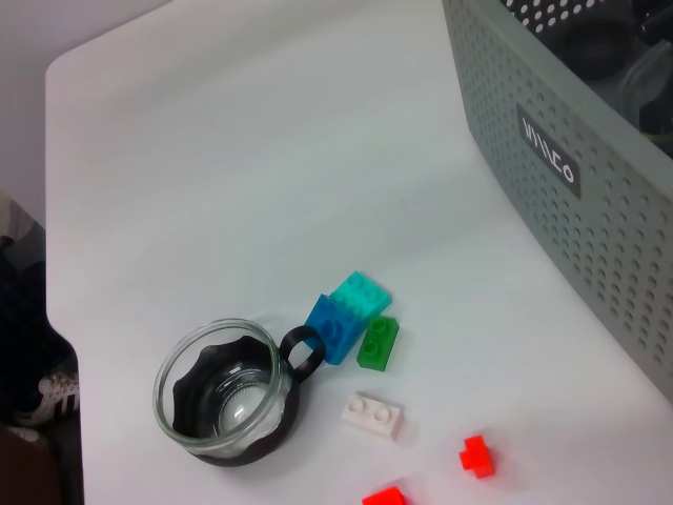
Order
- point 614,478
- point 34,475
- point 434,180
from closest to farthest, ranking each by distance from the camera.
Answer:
point 614,478, point 434,180, point 34,475

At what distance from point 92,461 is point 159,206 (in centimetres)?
20.9

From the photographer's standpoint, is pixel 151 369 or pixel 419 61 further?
pixel 419 61

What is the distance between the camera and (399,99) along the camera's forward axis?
1.679 ft

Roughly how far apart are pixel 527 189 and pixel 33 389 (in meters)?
1.290

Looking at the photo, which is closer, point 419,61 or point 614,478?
point 614,478

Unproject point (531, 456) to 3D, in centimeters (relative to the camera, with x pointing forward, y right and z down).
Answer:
(32.0, 9.4, 10.0)

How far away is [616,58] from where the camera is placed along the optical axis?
1.437ft

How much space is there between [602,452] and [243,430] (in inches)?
6.93

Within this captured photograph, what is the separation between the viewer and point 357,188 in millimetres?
468

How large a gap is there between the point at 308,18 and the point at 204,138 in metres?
0.168

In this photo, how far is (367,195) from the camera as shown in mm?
461

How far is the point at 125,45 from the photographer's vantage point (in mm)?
706

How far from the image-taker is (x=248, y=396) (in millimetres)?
390

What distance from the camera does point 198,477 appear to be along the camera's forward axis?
371 mm

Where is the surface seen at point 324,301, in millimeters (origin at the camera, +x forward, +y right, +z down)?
(393, -11, 28)

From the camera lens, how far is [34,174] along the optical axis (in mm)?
850

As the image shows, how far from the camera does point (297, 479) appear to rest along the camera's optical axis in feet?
1.149

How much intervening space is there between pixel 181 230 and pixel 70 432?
43.40 inches

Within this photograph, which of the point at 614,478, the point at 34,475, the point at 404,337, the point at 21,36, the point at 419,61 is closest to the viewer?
the point at 614,478

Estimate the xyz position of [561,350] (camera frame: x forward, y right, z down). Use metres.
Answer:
(0.347, 0.118, 0.051)

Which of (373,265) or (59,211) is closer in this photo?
(373,265)

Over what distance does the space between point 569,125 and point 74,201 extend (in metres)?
0.449
